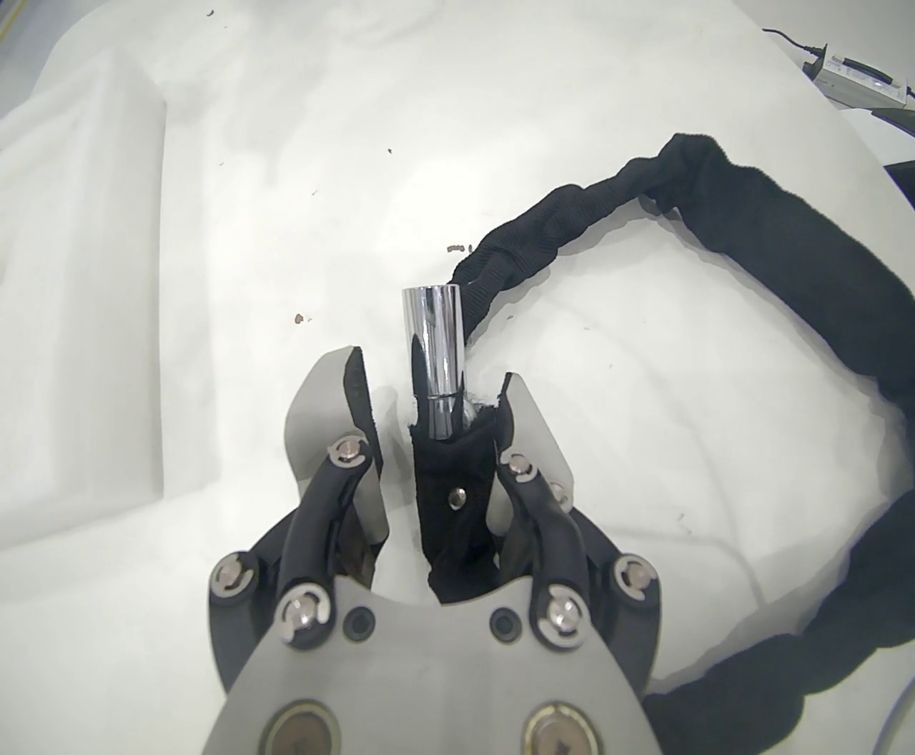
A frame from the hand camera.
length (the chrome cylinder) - 5cm
